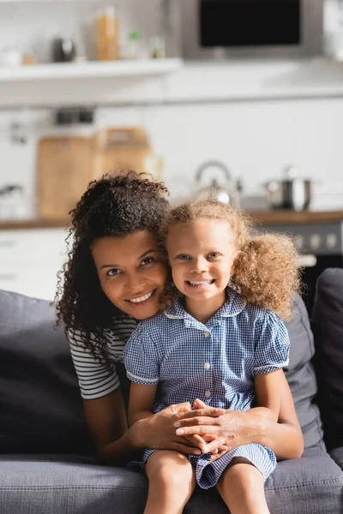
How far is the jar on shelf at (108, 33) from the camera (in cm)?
444.5
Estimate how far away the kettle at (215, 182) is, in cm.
444.5
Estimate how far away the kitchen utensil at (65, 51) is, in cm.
441.0
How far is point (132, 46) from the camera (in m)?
4.445
